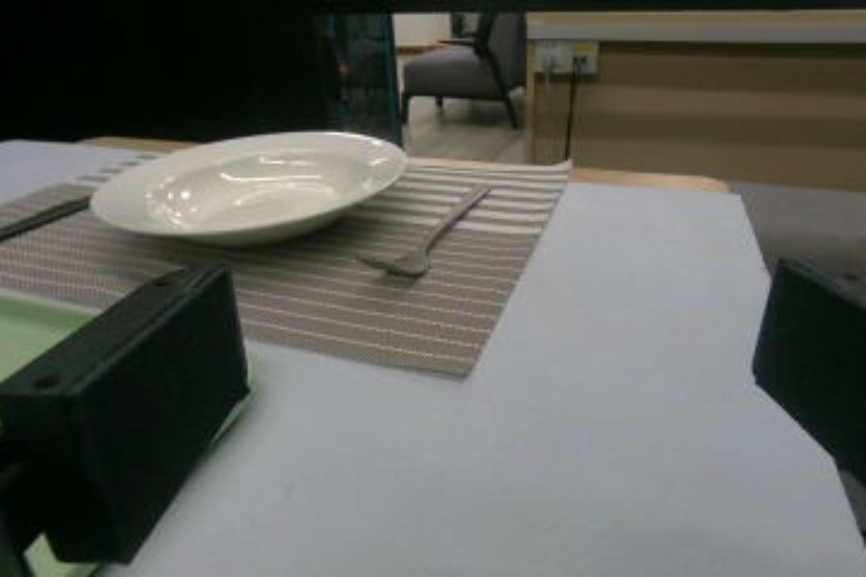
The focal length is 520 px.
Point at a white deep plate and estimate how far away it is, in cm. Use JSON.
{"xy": [248, 183], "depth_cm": 42.7}
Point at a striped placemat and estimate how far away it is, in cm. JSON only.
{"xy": [350, 289], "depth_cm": 29.8}
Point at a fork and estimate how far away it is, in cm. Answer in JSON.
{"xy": [412, 265], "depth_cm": 31.6}
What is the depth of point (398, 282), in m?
0.303
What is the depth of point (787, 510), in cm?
16.5
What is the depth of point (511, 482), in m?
0.180
